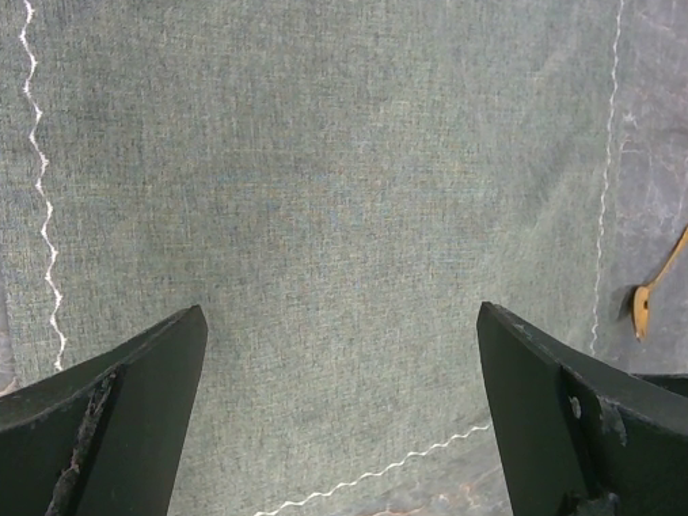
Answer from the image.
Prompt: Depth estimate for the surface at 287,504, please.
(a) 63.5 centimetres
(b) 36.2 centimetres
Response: (b)

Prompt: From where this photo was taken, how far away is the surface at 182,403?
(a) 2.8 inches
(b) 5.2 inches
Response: (b)

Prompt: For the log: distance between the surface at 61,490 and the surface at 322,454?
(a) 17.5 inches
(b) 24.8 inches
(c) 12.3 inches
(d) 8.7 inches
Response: (c)

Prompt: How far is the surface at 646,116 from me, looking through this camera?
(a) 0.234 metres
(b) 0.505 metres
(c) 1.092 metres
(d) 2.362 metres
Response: (b)

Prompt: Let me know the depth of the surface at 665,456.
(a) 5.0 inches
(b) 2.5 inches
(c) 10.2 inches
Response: (b)

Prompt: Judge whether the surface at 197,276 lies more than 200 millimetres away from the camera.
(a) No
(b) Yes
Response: (b)

